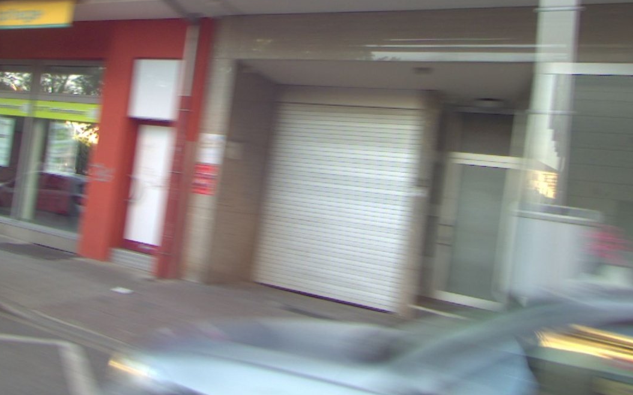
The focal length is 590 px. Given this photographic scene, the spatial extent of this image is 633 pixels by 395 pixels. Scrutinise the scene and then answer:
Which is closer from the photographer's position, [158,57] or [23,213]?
[158,57]

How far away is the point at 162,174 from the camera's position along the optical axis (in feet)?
30.0

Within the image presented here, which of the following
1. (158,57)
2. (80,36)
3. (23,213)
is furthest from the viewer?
(23,213)

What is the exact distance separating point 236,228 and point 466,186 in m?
3.72

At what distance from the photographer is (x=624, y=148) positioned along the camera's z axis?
11403 millimetres

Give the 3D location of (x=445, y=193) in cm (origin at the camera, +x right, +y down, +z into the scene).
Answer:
(202, -7, 997)

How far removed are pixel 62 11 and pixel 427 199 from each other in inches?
242

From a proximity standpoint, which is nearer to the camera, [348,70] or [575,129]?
[348,70]

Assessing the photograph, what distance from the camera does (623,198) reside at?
1136 centimetres

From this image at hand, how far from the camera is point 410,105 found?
29.9 feet

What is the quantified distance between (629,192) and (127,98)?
883 cm

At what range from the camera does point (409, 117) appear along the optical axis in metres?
9.16

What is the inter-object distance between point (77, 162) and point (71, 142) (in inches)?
18.7

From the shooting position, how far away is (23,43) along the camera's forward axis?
10.1m

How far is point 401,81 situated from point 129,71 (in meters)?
4.19

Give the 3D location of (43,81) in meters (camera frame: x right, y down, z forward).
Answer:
(-4.88, -2.01, 9.99)

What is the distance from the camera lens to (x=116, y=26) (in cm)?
925

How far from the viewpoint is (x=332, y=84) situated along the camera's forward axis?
9331mm

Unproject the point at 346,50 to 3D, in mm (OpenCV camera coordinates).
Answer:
(376, -1880, 7912)

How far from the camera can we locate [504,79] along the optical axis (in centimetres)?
786

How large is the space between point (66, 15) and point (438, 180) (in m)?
6.32

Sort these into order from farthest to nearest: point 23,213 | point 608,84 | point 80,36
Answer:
1. point 23,213
2. point 80,36
3. point 608,84

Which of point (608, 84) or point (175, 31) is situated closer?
point (608, 84)
